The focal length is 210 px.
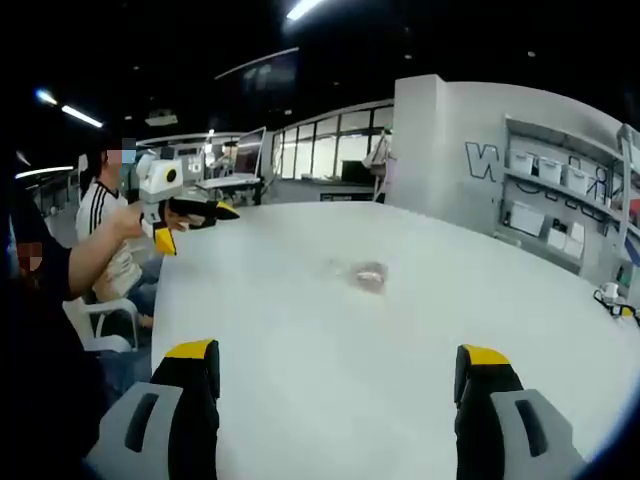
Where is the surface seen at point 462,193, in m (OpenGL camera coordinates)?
(1.640, 0.721, -2.250)

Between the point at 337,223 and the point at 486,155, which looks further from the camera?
the point at 486,155

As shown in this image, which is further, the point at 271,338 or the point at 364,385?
the point at 271,338

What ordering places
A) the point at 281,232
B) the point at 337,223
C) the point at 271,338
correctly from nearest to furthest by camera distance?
the point at 271,338, the point at 281,232, the point at 337,223

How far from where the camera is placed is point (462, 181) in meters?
2.220

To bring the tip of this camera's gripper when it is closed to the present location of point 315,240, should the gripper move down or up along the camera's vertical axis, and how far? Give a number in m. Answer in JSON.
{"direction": "up", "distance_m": 0.081}

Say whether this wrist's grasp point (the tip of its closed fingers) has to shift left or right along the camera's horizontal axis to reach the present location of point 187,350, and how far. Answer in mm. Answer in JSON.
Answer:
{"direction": "left", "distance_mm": 83}

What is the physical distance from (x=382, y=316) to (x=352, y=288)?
8.1 cm

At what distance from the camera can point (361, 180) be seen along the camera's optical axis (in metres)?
3.382

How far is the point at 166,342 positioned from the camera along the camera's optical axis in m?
0.168

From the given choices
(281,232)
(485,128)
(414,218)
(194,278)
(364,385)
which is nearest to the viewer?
(364,385)

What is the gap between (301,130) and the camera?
4793 millimetres

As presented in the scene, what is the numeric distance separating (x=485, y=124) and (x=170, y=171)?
3.012 metres

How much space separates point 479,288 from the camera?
35.7 cm

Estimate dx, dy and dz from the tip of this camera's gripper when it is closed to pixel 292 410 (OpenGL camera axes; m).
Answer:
(-0.044, -0.076, -0.007)

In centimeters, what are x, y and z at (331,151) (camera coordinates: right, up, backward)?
(-3.1, 220.4, -435.1)

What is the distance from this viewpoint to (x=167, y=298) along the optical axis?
24.1 centimetres

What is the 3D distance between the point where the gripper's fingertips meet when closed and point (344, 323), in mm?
131

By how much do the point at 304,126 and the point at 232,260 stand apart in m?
5.382

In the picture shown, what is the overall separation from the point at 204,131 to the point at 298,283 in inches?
239.95

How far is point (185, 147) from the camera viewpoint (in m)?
4.179

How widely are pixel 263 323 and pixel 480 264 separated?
21.90 inches

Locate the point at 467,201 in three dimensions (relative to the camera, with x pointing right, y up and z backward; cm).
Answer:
(169.4, 61.6, -222.8)

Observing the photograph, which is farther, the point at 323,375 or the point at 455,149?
the point at 455,149

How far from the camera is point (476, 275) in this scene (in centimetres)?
41.7

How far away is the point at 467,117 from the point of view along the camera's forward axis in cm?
189.7

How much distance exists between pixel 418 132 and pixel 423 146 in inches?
8.40
